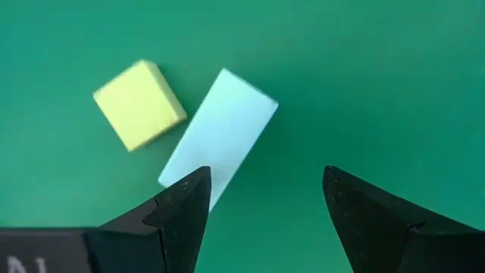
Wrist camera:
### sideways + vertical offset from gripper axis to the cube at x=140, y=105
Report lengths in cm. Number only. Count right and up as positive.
-6, 3

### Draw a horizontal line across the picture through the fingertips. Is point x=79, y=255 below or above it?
Below

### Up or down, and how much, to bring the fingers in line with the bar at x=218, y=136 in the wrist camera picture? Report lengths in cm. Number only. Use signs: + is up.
2

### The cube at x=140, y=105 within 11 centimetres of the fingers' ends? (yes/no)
Yes

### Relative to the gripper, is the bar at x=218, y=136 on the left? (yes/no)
Yes

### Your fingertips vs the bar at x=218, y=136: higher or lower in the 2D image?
Lower

